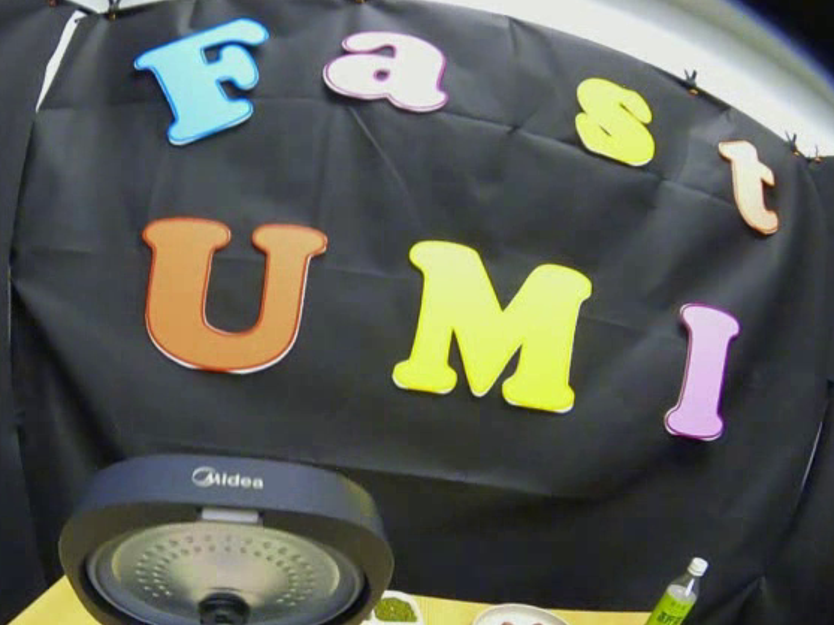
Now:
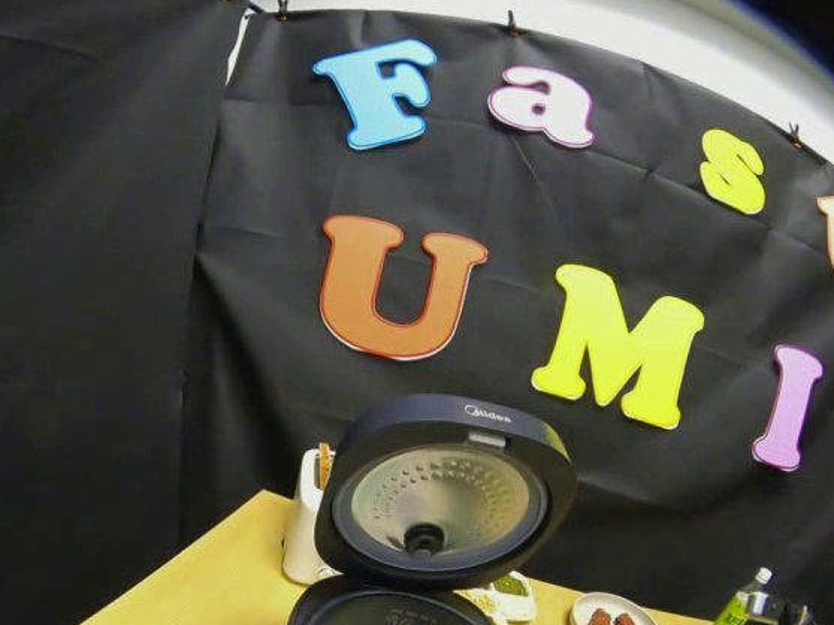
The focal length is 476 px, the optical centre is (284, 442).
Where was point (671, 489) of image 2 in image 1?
[573, 476]
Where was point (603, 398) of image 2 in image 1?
[479, 387]
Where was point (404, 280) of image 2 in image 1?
[235, 283]
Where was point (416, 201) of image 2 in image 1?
[245, 192]
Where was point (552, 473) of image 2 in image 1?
[344, 537]
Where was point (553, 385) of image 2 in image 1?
[419, 379]
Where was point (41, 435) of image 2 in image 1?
out of view
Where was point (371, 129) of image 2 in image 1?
[193, 120]
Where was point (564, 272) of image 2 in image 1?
[419, 252]
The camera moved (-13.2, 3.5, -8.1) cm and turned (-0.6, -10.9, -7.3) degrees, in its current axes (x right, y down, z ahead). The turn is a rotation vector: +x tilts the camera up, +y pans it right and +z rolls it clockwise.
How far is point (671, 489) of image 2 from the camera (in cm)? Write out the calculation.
In image 1: (573, 476)
Lens distortion: too large to triangulate
Depth by eye ≈ 72.1 cm
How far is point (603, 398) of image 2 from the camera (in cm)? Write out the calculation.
In image 1: (479, 387)
Lens distortion: too large to triangulate
Depth by eye ≈ 75.8 cm
